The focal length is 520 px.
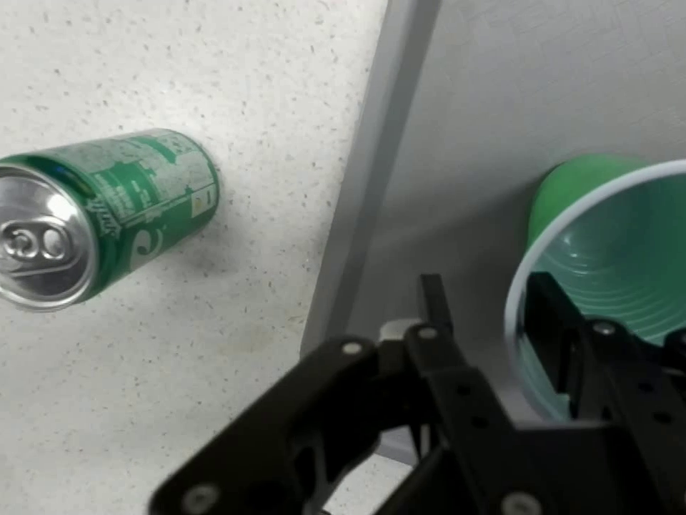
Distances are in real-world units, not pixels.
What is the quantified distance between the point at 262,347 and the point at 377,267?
0.089 m

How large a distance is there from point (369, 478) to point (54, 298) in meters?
0.217

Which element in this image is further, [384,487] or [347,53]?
[384,487]

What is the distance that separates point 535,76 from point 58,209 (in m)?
0.198

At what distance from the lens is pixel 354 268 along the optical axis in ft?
0.895

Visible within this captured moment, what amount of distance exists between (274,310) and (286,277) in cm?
2.2

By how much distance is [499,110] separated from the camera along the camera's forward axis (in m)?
0.236

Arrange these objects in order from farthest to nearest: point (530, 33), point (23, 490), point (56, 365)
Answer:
point (23, 490)
point (56, 365)
point (530, 33)

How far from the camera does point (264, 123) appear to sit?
10.50 inches

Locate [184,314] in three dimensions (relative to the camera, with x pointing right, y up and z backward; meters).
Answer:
(-0.092, -0.033, -0.318)

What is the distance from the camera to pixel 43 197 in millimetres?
186

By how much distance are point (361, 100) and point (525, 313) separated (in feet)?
0.471

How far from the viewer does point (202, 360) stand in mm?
327

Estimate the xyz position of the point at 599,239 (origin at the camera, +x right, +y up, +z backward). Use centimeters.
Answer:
(12.3, 0.8, -24.0)

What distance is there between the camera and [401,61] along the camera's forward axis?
0.227m

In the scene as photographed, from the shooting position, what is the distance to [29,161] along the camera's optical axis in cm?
18.6

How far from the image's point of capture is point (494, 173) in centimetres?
24.6

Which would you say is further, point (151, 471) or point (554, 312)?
point (151, 471)

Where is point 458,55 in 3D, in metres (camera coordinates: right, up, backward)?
(0.052, 0.092, -0.232)

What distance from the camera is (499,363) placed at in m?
0.280

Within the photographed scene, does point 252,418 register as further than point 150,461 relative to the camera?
No

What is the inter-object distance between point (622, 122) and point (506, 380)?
0.146m

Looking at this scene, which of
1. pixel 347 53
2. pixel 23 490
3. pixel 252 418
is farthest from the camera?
pixel 23 490
